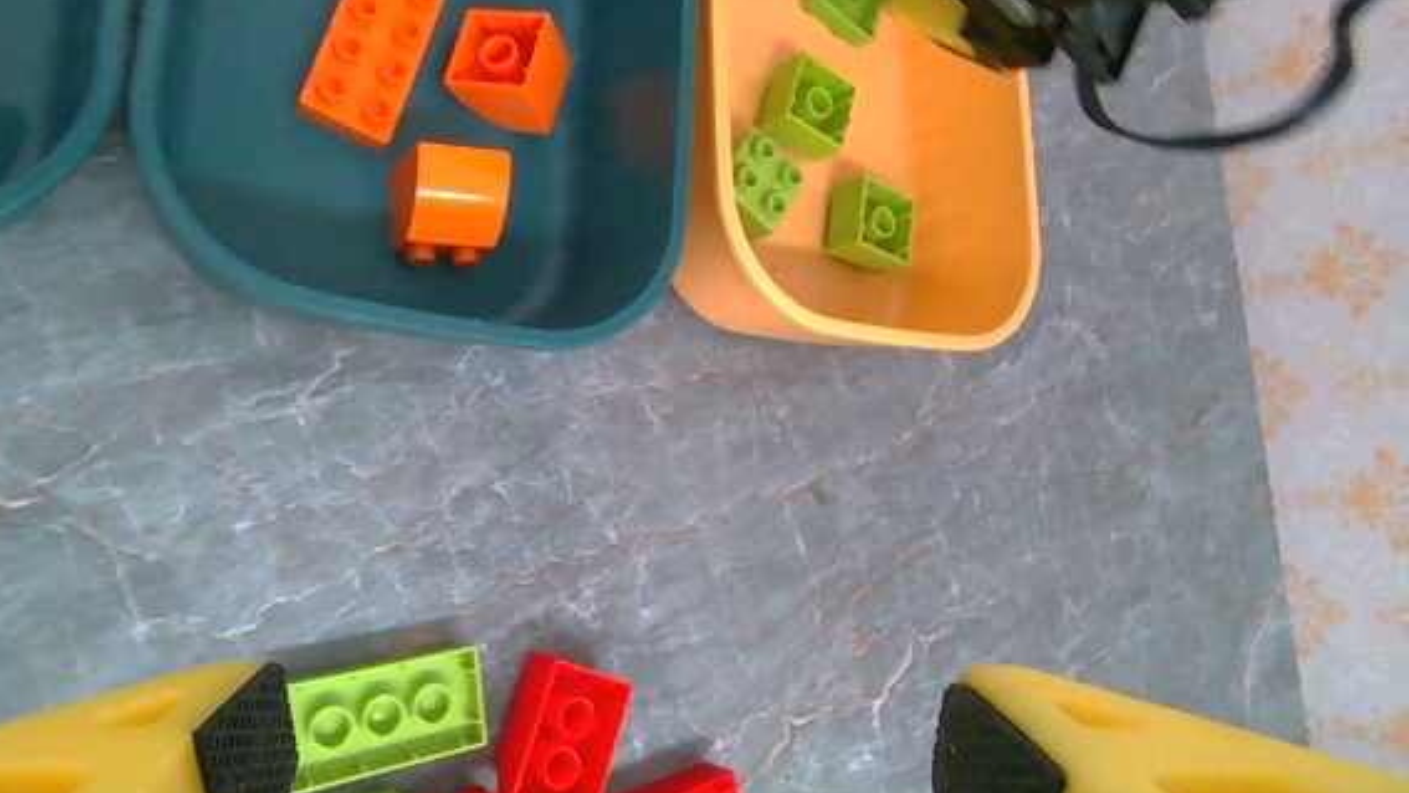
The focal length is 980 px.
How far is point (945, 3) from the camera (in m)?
0.333
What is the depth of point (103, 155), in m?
0.294
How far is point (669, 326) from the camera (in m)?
0.387
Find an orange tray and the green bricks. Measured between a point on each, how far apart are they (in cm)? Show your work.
Orange tray: at (975, 123), depth ≈ 43.0 cm
Green bricks: at (813, 105), depth ≈ 42.0 cm
Gap across the image ≈ 7.4 cm
Depth gap = 43.0 − 42.0 = 1.0 cm
Total distance = √(gap across the image² + depth gap²) = √(7.4² + 1.0²) = 7.5 cm
